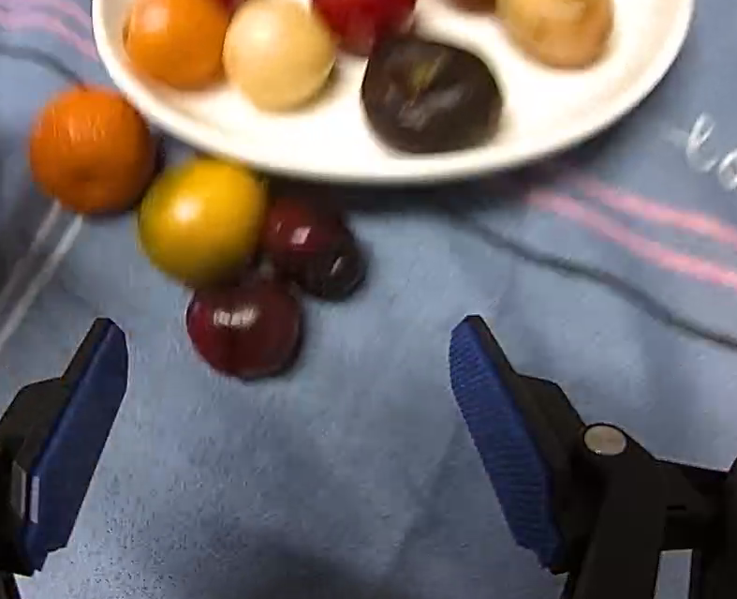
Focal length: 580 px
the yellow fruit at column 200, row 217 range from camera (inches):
6.2
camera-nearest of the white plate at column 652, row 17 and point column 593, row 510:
point column 593, row 510
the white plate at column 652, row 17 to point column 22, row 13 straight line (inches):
12.0
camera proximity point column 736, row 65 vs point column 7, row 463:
point column 7, row 463
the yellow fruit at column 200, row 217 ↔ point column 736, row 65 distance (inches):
8.6
